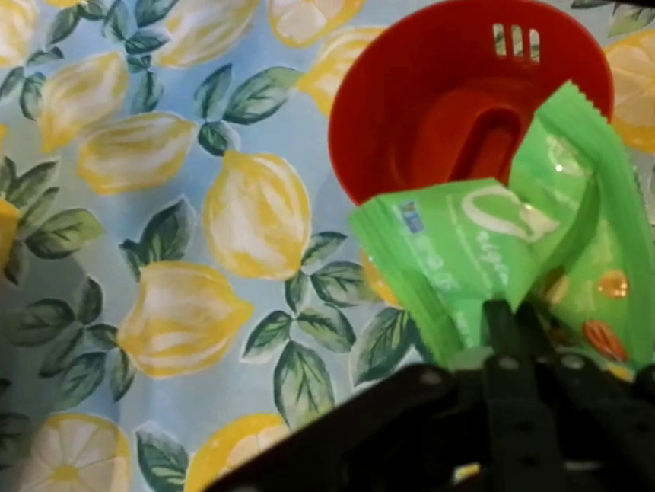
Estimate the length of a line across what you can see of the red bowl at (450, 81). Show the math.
True size: about 12.1 cm
Edges: (331, 112), (610, 72)
Size in the image = sqrt((610 - 331)^2 + (112 - 72)^2) = 282 px
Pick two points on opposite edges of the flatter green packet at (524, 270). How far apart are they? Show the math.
True size: about 7.3 cm
Edges: (420, 333), (640, 202)
Size in the image = sqrt((640 - 420)^2 + (333 - 202)^2) = 256 px
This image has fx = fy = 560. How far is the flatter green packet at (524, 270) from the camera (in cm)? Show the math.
Depth = focal length * true size / size in the image = 560 * 7.3 / 256 = 16.0 cm
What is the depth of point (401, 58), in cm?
27.0
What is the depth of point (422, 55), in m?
0.275
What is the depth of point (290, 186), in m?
0.333
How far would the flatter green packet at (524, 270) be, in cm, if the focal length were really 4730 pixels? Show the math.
Depth = focal length * true size / size in the image = 4730 * 7.3 / 256 = 134.9 cm
